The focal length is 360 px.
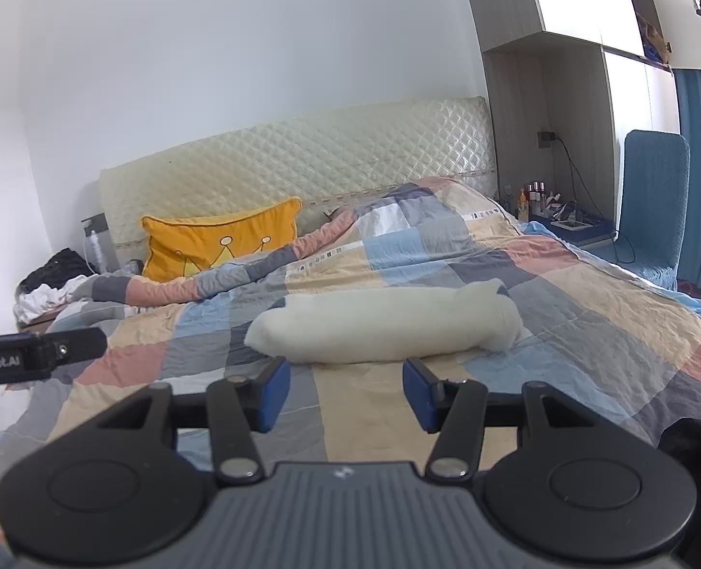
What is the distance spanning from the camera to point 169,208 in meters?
1.396

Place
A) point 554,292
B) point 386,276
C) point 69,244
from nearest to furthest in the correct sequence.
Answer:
point 554,292 → point 386,276 → point 69,244

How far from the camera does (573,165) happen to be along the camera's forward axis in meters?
1.546

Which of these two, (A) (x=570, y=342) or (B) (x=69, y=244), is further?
(B) (x=69, y=244)

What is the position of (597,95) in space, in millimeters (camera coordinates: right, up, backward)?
(1164, 881, -1207)

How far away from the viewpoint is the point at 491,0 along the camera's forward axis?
1.171 metres

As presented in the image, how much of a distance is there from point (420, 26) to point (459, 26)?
218 mm

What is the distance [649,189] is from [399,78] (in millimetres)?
1264

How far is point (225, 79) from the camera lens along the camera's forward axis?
4.429 feet

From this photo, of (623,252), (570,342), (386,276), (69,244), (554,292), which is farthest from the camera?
(69,244)

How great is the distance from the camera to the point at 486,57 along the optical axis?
1.441 meters

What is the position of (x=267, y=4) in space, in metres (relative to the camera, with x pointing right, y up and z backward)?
(-0.381, 1.295, -1.246)

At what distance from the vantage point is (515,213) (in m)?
1.624

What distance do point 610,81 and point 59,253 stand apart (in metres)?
2.834

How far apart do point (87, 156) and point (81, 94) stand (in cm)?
33.9

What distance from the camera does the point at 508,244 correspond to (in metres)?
0.988

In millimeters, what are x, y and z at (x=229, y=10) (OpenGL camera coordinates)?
(-557, 1264, -1226)

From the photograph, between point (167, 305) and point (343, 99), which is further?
point (343, 99)

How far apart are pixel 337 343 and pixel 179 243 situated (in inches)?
37.89

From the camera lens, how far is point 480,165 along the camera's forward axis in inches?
62.63

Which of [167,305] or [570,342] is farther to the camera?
[167,305]

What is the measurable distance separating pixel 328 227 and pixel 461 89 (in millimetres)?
1064

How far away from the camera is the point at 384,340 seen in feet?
1.962
